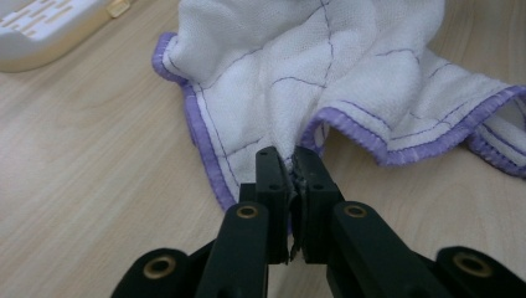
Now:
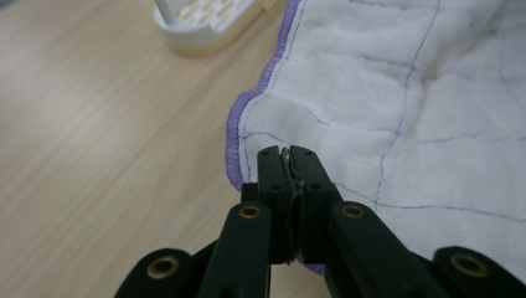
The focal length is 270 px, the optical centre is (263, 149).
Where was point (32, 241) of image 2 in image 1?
out of view
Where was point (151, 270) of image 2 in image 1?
on the gripper
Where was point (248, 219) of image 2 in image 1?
on the gripper
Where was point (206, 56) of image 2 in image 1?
[31, 71]
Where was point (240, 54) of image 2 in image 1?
[72, 66]
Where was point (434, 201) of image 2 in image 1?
hidden
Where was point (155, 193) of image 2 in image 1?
out of view
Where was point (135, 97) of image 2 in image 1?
out of view
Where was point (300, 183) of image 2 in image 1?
on the gripper
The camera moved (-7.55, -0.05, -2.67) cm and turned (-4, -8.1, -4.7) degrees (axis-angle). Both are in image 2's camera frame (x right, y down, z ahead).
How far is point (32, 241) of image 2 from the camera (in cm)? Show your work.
Same point in image 1: out of view, so can't triangulate
Depth by eye ≈ 16.1 cm
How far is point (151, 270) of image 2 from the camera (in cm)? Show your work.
Same point in image 1: it moves with the camera, so can't triangulate
Depth by eye ≈ 5.5 cm
